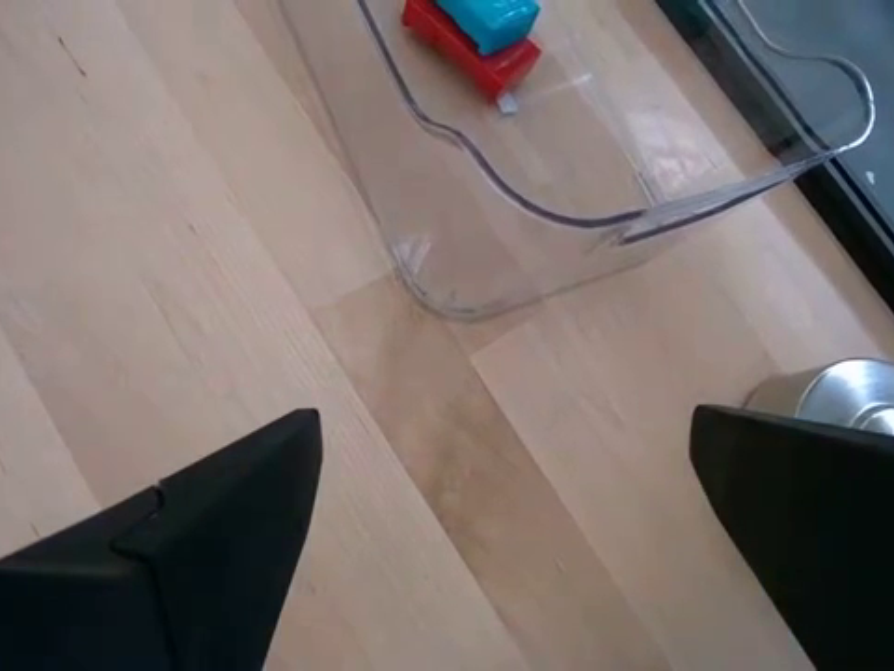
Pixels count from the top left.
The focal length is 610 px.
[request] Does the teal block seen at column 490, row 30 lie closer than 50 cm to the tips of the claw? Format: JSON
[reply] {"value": true}
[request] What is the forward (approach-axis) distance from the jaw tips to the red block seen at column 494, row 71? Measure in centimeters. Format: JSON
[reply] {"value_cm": 21.5}
